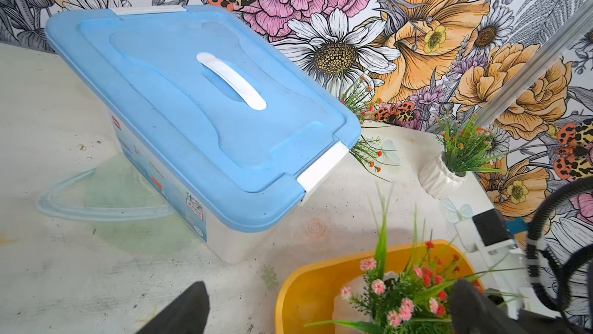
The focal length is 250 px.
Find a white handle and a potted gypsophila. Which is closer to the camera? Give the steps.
White handle: at (219, 67), depth ~ 32.0 cm
Potted gypsophila: at (466, 156), depth ~ 58.5 cm
Comparison: 32.0 < 58.5
Closer to the camera: white handle
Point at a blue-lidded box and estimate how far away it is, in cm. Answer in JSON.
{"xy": [234, 133], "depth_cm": 26.7}
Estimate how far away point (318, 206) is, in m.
0.472
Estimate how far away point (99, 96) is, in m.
0.242
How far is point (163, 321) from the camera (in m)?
0.072
